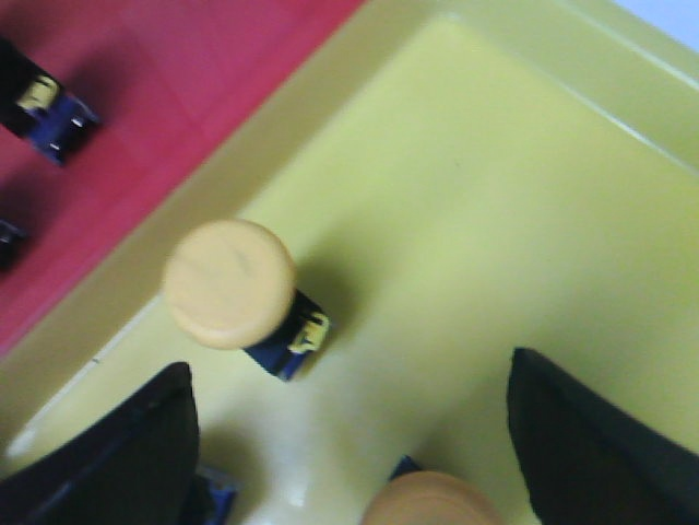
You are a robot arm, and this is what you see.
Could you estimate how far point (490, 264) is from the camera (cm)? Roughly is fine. 22 centimeters
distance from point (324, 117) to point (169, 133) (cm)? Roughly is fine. 8 centimeters
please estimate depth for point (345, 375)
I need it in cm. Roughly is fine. 21 centimeters
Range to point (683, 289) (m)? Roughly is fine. 0.21 meters
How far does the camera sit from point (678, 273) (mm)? 210 millimeters
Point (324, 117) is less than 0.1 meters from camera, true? no
